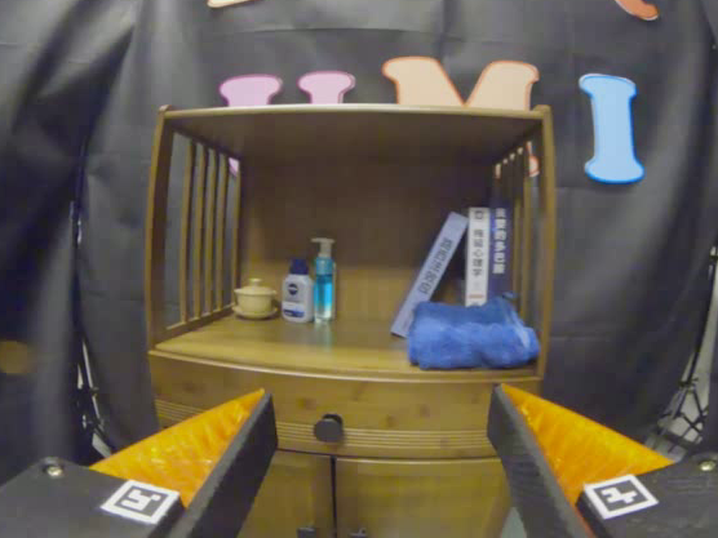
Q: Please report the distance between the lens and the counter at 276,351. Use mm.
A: 606 mm
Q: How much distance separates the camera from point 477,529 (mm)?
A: 545 mm
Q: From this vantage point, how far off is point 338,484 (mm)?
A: 536 mm
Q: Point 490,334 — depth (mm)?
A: 515 mm
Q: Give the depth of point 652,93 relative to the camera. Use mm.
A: 809 mm
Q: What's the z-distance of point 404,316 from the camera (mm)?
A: 707 mm
